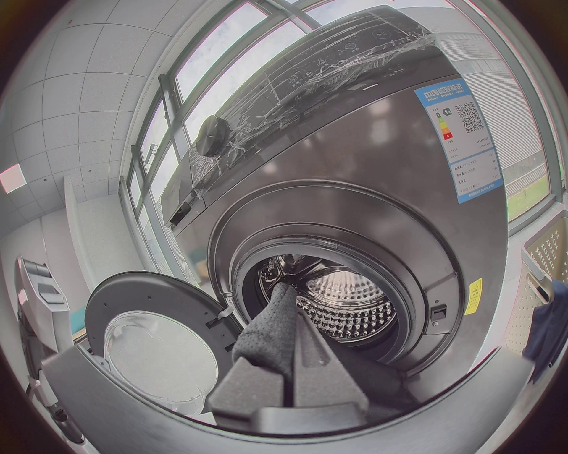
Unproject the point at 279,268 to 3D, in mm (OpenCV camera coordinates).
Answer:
(-20, 174, 627)

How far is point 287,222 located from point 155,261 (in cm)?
378.4

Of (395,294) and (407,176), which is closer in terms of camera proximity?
(407,176)

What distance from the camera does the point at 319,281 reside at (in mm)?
552

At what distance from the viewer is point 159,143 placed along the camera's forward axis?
60.93 inches

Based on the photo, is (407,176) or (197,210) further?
(197,210)

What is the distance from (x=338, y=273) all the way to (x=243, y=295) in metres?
0.35

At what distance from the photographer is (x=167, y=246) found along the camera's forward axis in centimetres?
216.1

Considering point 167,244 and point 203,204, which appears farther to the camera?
point 167,244

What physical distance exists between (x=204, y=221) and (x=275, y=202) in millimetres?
156

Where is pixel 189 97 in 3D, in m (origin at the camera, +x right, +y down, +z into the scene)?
(-0.996, -1.353, 1.148)

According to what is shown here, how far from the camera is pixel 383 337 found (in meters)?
0.23

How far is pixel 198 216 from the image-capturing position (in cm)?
26.8

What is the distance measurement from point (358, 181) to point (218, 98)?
5.259ft

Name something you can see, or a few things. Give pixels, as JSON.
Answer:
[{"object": "cloth", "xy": [269, 336]}]

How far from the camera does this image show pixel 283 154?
0.521ft

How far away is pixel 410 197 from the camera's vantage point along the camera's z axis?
11.7 centimetres

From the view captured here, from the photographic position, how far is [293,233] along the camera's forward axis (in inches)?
7.76
